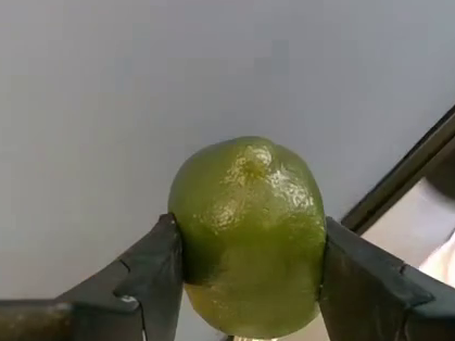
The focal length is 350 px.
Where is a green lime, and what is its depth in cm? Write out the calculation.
Position in the image: (243, 199)
Edges: (231, 140), (273, 337)
Apparent size = √((273 − 231)² + (337 − 140)²) = 201 px
Real size ≈ 5.4 cm
Depth = focal length × real size ÷ apparent size = 350 × 5.4 ÷ 201 = 9.4 cm
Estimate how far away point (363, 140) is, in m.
0.17
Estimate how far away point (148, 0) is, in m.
0.12
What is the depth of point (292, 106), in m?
0.15
